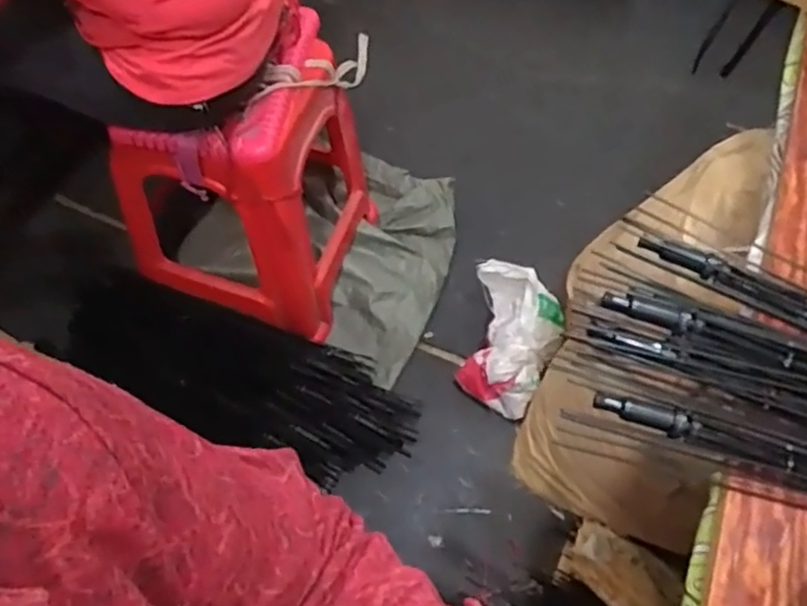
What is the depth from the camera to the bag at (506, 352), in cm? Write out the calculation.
Opposite edges: (529, 267), (501, 415)
True size across the line of sight ~ 29.2 cm
Size in the image = sqrt((529 - 501)**2 + (415 - 267)**2) = 151 px
Focal length ~ 690 px
Distance = focal length * true size / size in the image = 690 * 29.2 / 151 = 133.4 cm
